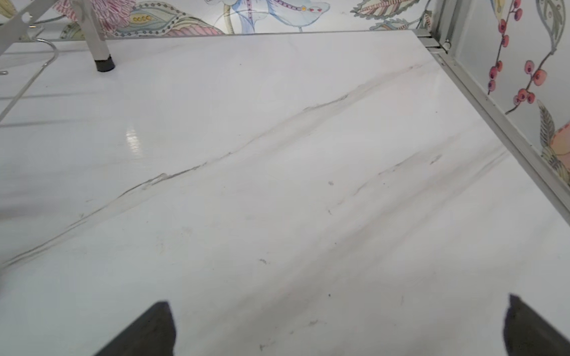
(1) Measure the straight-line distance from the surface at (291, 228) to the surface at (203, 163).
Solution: 89 mm
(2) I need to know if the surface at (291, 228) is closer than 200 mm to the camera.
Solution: nope
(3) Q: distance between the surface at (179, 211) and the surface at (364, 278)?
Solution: 130 mm
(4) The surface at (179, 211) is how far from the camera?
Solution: 249 mm
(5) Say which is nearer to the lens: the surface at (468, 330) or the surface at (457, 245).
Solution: the surface at (468, 330)
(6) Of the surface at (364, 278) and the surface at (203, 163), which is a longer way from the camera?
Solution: the surface at (203, 163)
